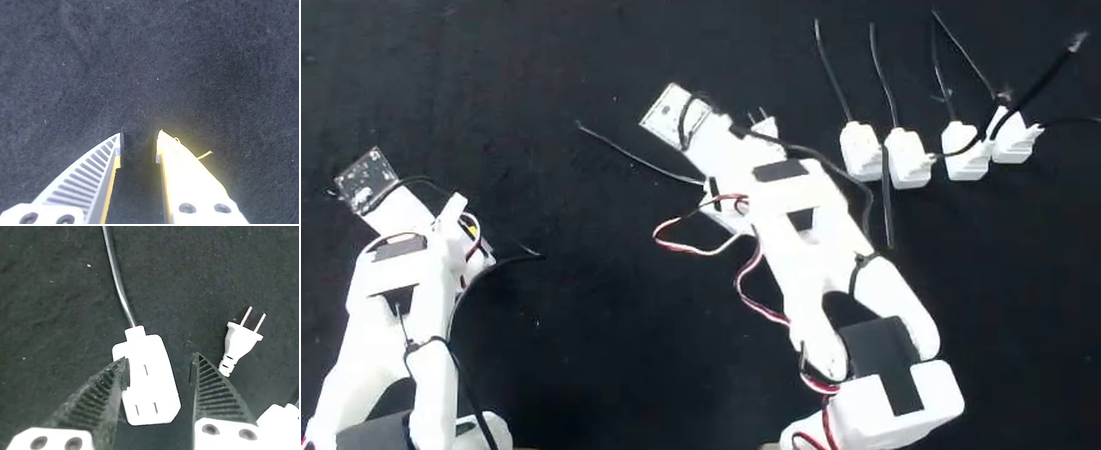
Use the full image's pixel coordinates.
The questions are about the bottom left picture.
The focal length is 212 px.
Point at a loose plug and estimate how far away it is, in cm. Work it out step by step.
Position in the image: (240, 340)
Endpoints: (228, 329), (250, 350)
Apparent size = √((250 - 228)² + (350 - 329)²) = 30 px
Real size ≈ 2.2 cm
Depth = focal length × real size / apparent size = 212 × 2.2 / 30 = 15.5 cm
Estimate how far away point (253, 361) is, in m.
0.168
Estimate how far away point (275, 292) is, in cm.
16.5
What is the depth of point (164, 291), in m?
0.141
